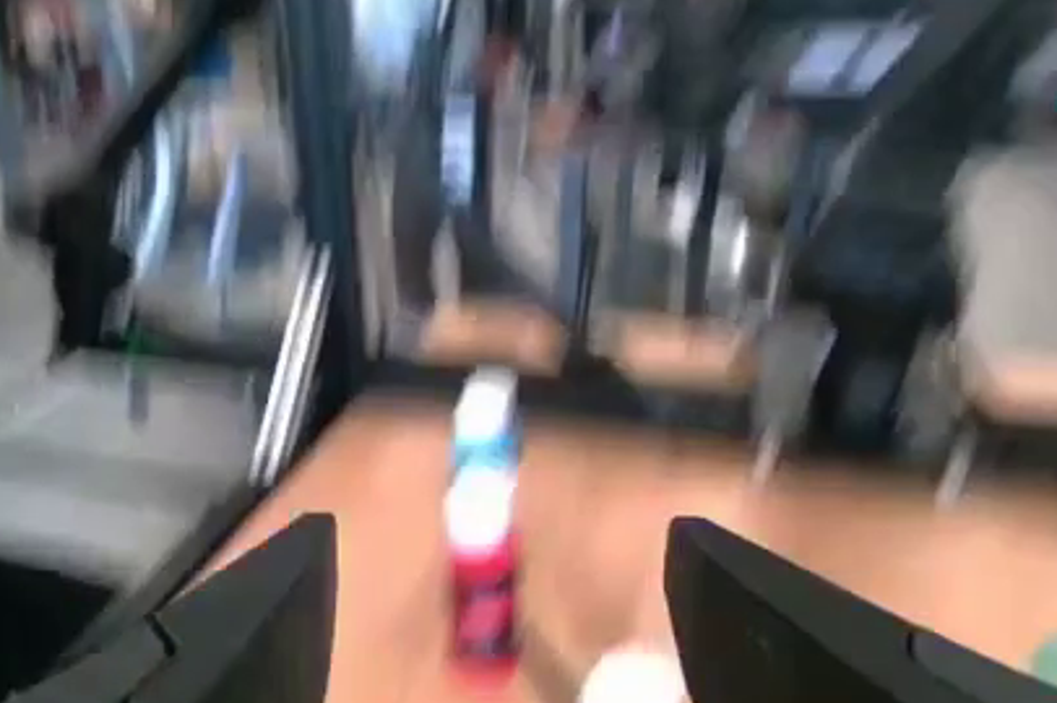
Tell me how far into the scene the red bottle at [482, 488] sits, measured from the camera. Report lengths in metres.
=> About 0.355 metres from the camera.
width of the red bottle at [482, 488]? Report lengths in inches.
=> That'd be about 1.1 inches.
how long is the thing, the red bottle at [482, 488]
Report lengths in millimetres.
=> Somewhere around 91 millimetres.
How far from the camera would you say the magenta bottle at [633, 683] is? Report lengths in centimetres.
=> 25.6 centimetres.
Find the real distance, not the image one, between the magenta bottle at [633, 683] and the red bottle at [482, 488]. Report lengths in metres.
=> Approximately 0.118 metres.
